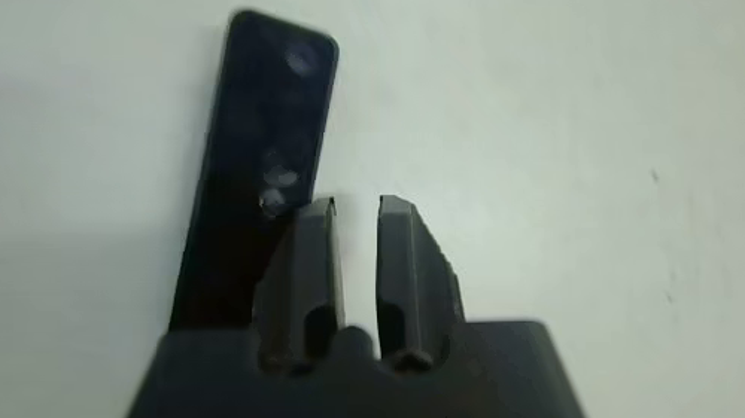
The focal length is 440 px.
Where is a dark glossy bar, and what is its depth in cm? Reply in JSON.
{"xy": [255, 165], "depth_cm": 11.5}
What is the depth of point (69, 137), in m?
0.110
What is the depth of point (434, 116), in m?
0.141
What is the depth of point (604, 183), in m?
0.163
